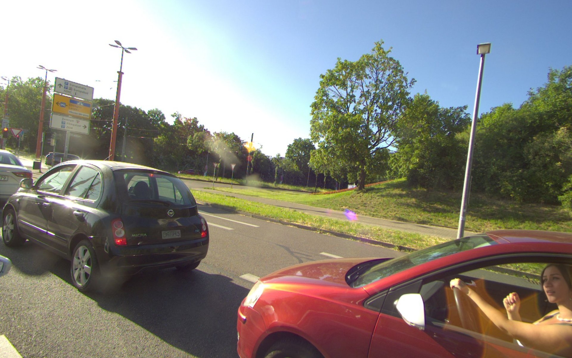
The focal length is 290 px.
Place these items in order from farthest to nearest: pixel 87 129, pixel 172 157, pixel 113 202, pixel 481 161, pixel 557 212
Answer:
pixel 172 157, pixel 87 129, pixel 481 161, pixel 557 212, pixel 113 202

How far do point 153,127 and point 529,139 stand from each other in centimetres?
6779

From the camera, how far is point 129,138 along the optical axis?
6187 centimetres

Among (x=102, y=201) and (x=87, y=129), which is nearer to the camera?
(x=102, y=201)

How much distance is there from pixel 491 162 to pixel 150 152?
70087 millimetres

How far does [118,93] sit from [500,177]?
32947 mm

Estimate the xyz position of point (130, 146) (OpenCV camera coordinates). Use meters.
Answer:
(-34.39, -8.64, 64.69)

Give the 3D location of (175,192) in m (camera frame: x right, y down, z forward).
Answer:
(-1.58, 0.08, 4.18)

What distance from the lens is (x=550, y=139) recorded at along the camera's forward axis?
678 inches

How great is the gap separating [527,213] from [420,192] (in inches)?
240

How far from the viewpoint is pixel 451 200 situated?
18373 millimetres

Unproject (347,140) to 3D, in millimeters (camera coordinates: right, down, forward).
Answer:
(3996, -2994, 19514)

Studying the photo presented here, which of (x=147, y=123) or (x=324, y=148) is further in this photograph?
(x=147, y=123)

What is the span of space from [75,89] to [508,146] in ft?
95.0

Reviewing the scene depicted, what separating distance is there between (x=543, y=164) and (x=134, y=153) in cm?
7338

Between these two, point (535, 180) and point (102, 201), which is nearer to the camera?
point (102, 201)

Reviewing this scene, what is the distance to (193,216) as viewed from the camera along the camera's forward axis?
4259 mm

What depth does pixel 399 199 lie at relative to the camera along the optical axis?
20327 mm

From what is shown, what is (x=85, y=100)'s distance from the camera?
20660 mm

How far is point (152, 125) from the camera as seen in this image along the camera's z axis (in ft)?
218

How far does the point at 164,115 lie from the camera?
75579 mm

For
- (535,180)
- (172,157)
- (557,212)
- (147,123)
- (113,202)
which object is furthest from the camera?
(172,157)

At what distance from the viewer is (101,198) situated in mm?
4228
